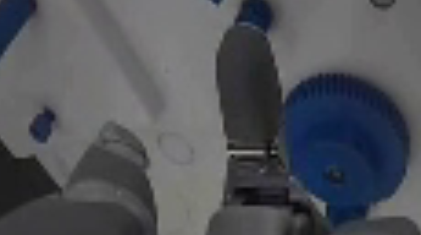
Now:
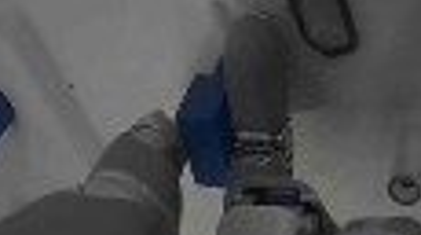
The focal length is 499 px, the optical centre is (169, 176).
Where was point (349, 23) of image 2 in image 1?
out of view
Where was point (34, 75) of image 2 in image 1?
out of view
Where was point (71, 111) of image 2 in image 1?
out of view
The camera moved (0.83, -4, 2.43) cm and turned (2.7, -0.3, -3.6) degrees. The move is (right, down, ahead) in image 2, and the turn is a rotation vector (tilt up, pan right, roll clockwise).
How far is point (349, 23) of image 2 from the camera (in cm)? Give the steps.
Match in image 1: out of view, so can't triangulate
Depth by eye ≈ 11.9 cm
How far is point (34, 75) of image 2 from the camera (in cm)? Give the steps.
Match in image 1: out of view, so can't triangulate
Depth by eye ≈ 20.3 cm
